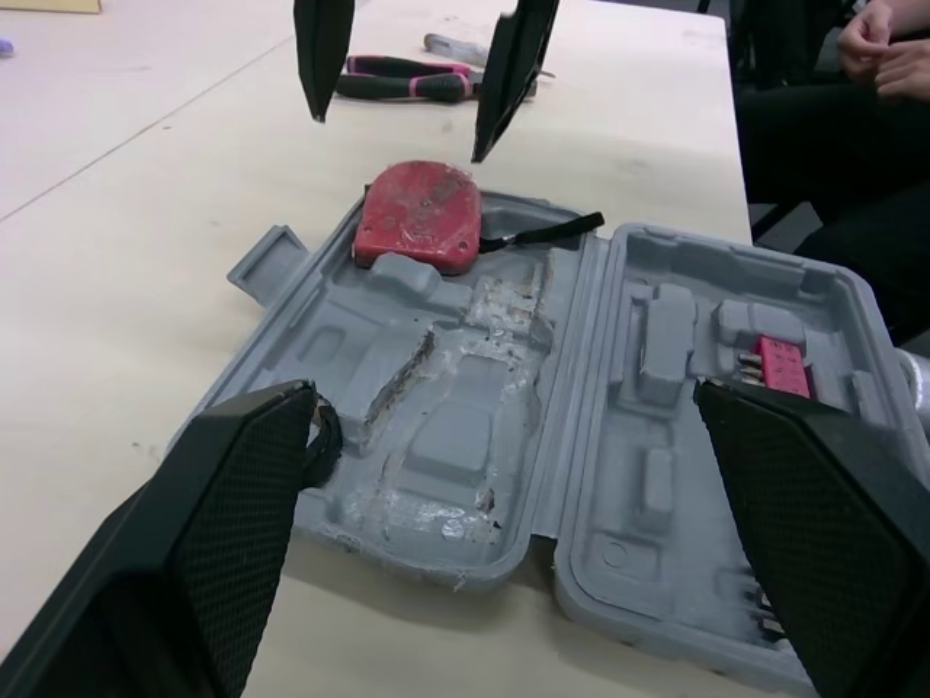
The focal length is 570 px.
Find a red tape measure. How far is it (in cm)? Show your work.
Position in the image: (422, 215)
Opposite edges: (364, 211), (481, 220)
Apparent span = √((481 - 364)² + (220 - 211)²) = 117 px
Actual span ≈ 5.7 cm
Depth = focal length · actual span / apparent span = 570 · 5.7 / 117 = 27.8 cm
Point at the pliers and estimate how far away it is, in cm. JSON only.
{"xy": [422, 76], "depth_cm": 45.3}
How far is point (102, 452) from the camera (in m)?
0.21
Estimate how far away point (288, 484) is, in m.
0.09
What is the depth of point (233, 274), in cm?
22.6
